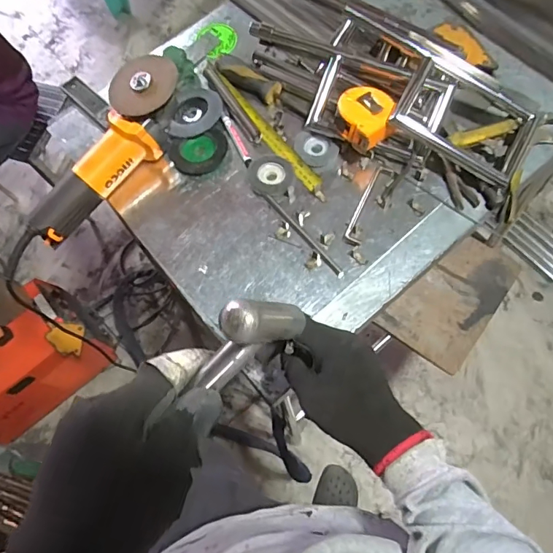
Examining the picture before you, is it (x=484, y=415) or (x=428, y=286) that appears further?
(x=484, y=415)

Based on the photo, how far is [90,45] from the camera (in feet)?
6.85

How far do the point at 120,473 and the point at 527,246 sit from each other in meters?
1.67

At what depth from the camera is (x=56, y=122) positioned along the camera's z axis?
0.72 metres

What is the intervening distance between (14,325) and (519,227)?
1.63m

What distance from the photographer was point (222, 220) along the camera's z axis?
63.5 centimetres

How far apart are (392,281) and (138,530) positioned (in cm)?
41.3

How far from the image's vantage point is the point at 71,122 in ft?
2.37

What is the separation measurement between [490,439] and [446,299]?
0.59 metres

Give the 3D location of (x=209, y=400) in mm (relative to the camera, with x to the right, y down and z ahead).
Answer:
(-41, 76, 284)

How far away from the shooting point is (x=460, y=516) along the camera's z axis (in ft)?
1.17

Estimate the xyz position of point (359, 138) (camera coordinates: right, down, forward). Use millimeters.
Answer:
(108, -180, 603)

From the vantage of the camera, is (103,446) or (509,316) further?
(509,316)

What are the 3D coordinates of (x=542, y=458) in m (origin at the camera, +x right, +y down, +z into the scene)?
(0.754, 0.516, 1.312)

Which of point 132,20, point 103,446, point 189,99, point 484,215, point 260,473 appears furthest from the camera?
point 132,20

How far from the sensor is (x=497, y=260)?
1038mm

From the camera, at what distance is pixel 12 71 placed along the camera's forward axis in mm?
1182

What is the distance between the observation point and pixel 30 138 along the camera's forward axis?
1.34 metres

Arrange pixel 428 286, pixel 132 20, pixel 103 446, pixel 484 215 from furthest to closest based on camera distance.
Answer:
pixel 132 20 > pixel 428 286 > pixel 484 215 > pixel 103 446

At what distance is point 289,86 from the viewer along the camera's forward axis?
718 millimetres

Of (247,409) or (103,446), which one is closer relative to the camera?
(103,446)

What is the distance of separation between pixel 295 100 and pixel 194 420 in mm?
571

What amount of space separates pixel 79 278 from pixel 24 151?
465mm
